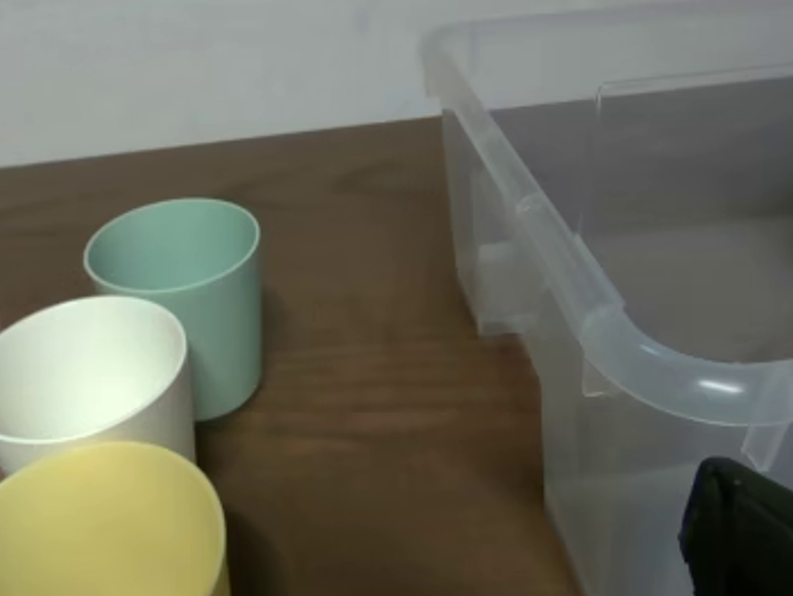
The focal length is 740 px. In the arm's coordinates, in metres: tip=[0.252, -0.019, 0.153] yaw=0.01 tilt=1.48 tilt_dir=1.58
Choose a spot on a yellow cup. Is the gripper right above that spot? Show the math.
Yellow cup: pixel (103, 520)
Where the gripper would land: below the picture
Error right in the picture ≈ -0.073 m
Error up in the picture ≈ 0.085 m
Picture right, in the arm's axes = (cos(yaw), sin(yaw)) = (cos(0.01), sin(0.01)) = (1.000, 0.010)
Picture up, in the arm's axes = (-sin(yaw), cos(yaw)) = (-0.010, 1.000)
Move = error right · picture right + error up · picture up = -0.073 · (1.000, 0.010) + 0.085 · (-0.010, 1.000) = (-0.074, 0.084) m
Target = tip + move = (0.252, -0.019) + (-0.074, 0.084) = (0.178, 0.065) m
Distance to move = √((-0.074)² + 0.084²) = 0.112 m
Lined up (within 0.02 m)? 0.112 ≥ 0.02, so no
